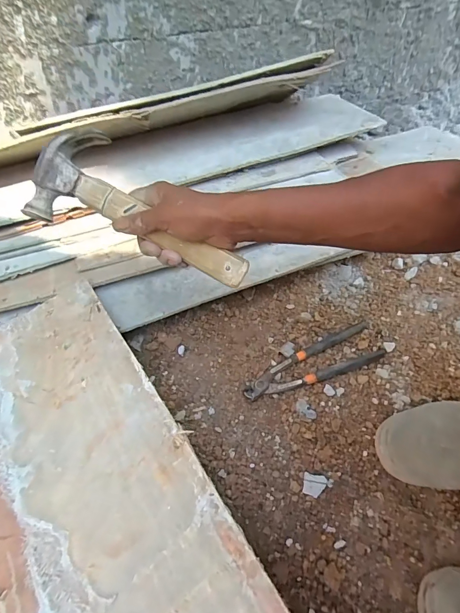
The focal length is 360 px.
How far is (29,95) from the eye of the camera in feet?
2.259

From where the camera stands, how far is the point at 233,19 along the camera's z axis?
70.0 cm

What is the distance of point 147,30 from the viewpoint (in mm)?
671

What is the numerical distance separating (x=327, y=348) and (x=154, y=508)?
335mm

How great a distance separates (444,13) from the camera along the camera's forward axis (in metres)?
0.823

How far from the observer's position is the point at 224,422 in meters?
0.508

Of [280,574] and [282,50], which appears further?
[282,50]

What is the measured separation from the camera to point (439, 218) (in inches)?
13.29

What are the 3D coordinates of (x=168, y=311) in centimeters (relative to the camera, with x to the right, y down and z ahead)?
(-9.3, 0.8, 53.4)

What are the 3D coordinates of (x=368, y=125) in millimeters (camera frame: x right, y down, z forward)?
(273, -357, 700)

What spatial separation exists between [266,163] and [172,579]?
0.623m

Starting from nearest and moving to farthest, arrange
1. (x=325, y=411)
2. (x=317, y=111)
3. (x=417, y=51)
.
(x=325, y=411) → (x=317, y=111) → (x=417, y=51)

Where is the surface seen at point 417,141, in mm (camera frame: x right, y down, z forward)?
(412, -363, 780)

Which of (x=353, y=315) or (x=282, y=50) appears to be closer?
(x=353, y=315)

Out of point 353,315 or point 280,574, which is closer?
point 280,574

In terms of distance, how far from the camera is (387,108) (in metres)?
0.962

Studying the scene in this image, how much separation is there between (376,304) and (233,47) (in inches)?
23.65

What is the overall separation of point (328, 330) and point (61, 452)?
41.3 centimetres

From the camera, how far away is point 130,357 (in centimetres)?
44.7

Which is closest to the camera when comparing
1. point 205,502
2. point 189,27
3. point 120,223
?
point 205,502

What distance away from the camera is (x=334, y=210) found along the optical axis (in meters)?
0.356

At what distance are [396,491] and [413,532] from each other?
4.5 centimetres

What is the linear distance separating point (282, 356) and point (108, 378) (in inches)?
10.13
